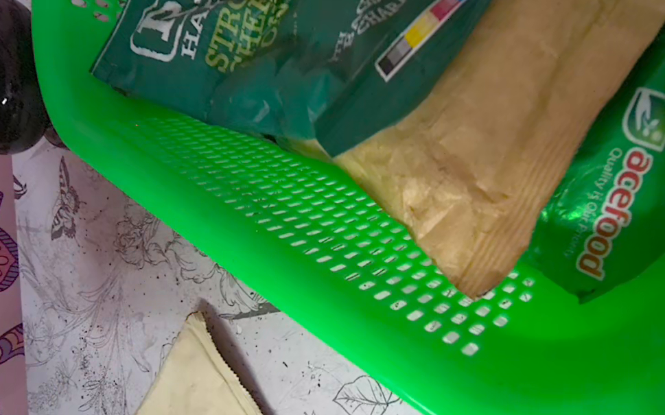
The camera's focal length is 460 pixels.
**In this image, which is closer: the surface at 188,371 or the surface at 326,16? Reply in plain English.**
The surface at 326,16 is the nearer one.

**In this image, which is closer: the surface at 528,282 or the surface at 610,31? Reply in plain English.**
The surface at 610,31 is the nearer one.

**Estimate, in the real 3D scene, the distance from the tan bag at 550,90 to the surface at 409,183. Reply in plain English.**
Around 5.5 centimeters.

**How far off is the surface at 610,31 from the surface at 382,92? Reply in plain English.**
About 7.5 centimeters, straight-line.

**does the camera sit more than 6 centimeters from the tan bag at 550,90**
Yes

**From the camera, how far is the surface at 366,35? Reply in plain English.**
16.0 centimeters.

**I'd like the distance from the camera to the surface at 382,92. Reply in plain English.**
It's roughly 15.2 centimeters from the lens.

